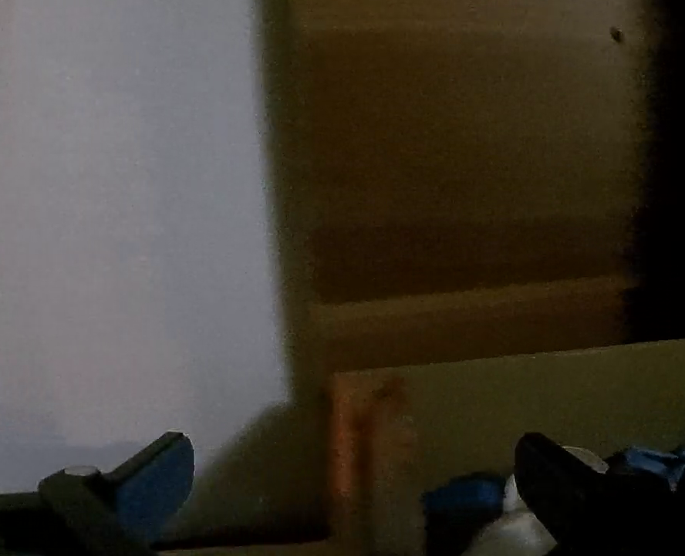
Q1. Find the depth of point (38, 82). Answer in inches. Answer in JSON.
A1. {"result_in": 8.9}

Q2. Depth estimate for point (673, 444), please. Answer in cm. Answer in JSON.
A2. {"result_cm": 26.9}

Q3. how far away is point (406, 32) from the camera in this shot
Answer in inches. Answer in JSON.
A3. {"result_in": 9.5}

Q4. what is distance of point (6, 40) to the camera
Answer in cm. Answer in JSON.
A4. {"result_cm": 21.8}

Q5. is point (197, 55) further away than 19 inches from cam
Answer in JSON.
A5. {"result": false}

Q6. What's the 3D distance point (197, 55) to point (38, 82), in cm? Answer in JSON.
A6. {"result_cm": 7.7}

